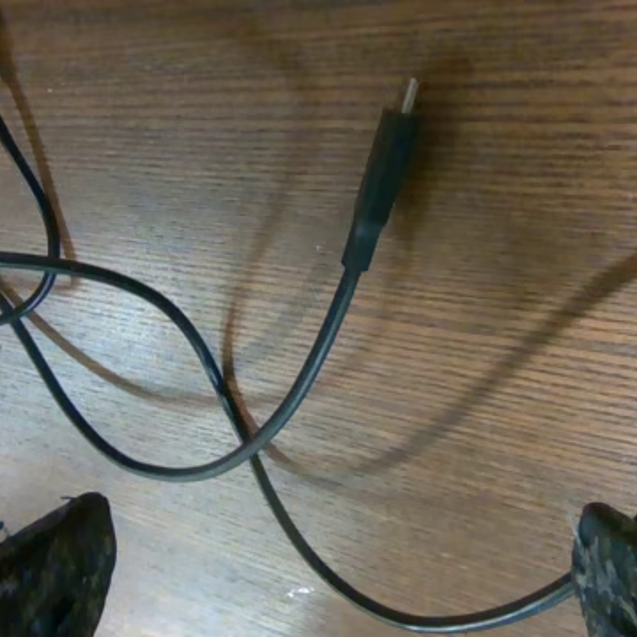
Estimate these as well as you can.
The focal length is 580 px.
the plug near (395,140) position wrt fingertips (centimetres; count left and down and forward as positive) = [-1, -6, +5]
